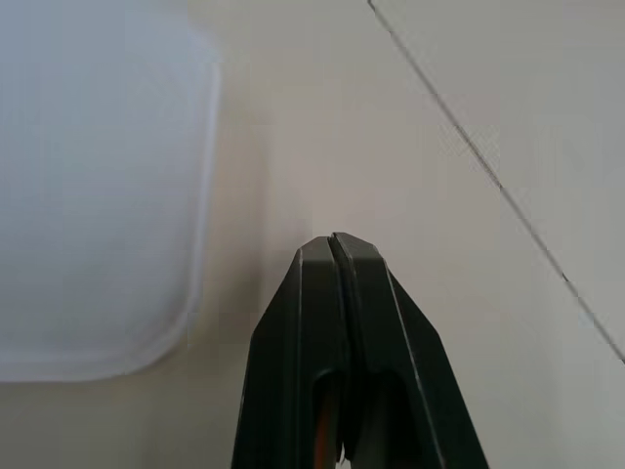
Pixel [381, 287] sits 2.6 inches from the camera.
Along the optical axis, pixel [594, 326] is offset behind pixel [270, 149] by 0.8 inches.
Pixel [331, 294] has a depth from the camera of 2.6 inches.
Measured from the camera, the closer of pixel [569, 296] and pixel [410, 321] is pixel [410, 321].
The distance from pixel [331, 294] to pixel [381, 287] is 0.3 inches.
Relative to the camera, pixel [519, 208] sits at a depth of 6.1 inches.
